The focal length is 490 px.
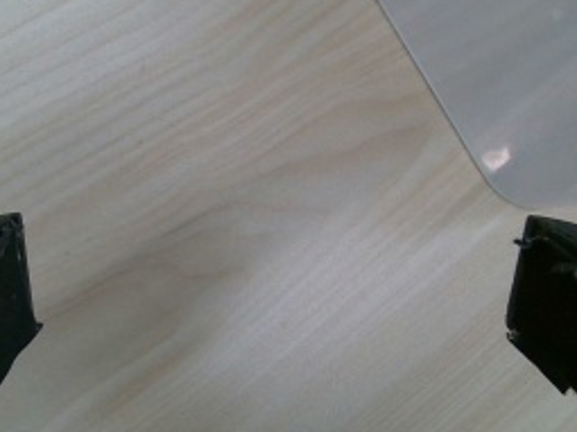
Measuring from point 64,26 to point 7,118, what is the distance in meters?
0.040

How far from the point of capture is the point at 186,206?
0.175 metres

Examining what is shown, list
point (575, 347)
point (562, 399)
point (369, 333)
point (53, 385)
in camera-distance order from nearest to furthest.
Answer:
point (575, 347) → point (53, 385) → point (369, 333) → point (562, 399)

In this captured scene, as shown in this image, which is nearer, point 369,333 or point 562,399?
point 369,333

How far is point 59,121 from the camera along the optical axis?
6.43 inches

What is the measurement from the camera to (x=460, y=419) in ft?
0.665

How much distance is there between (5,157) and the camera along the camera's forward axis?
157 millimetres

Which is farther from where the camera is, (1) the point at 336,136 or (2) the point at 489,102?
(2) the point at 489,102

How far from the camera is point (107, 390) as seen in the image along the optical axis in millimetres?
162

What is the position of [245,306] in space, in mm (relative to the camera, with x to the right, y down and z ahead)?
(-16, 33, 179)

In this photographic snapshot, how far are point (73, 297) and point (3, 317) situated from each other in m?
0.087

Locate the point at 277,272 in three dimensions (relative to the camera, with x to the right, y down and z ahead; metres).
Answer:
(-0.005, 0.021, 0.184)

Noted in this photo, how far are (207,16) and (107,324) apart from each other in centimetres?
12.0

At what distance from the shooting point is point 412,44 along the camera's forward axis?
8.26 inches

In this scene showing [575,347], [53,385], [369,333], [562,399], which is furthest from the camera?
[562,399]

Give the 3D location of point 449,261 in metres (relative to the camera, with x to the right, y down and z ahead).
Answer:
(0.063, 0.018, 0.206)

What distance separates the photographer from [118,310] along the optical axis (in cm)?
16.5

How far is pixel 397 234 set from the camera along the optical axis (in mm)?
200

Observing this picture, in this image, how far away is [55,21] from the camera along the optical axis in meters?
0.165

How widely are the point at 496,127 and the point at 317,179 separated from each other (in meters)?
0.084

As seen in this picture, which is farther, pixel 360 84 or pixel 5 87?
pixel 360 84

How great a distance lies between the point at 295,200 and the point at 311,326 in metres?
0.048

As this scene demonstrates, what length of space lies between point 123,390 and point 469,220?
0.491 feet
